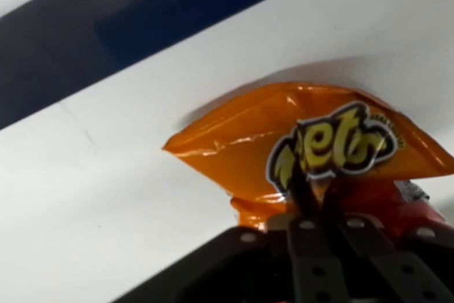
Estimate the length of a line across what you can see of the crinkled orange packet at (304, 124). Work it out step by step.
Actual size: about 4.0 cm
Endpoints: (293, 82), (324, 192)
Size in pixels = sqrt((324 - 293)^2 + (192 - 82)^2) = 114 px
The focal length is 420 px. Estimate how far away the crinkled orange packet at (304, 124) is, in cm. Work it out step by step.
Depth = focal length * actual size / size in pixels = 420 * 4.0 / 114 = 14.7 cm
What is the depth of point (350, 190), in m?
0.148
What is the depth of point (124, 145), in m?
0.177
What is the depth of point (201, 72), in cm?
15.3
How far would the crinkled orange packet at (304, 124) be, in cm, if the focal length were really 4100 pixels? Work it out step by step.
Depth = focal length * actual size / size in pixels = 4100 * 4.0 / 114 = 143.9 cm
